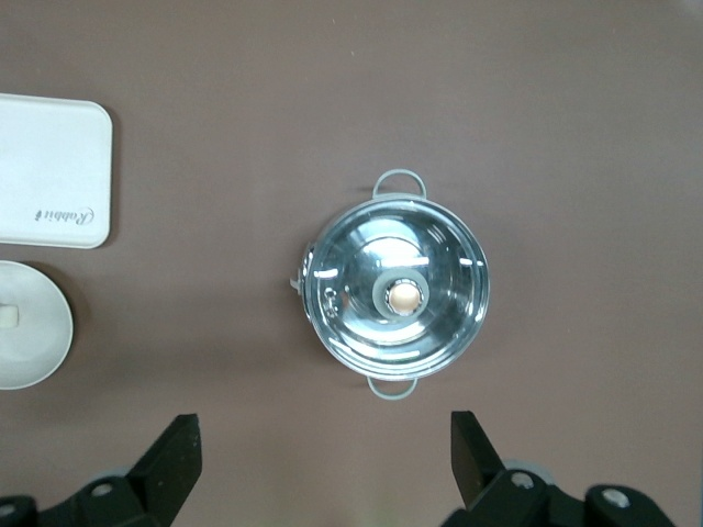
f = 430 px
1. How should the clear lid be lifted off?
Grip the round knob at its centre and lift it straight up, gently, so the lid doesn't tip or slip.
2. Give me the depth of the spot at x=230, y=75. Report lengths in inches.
About 25.4 inches.
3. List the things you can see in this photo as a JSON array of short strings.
["pot with a clear lid", "white rounded rectangular object with lettering", "round white object", "black gripper fingers", "brown surface"]
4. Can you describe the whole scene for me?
A camera looks down on a plain brown surface with a two-handled pot under a clear lid near the middle. A white rounded rectangular object and a round white object are partly cut off at the left edge. Two black gripper fingers reach in from the bottom.
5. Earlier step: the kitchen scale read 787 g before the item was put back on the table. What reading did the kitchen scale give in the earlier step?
787 g
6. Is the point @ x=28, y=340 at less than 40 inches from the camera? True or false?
True.
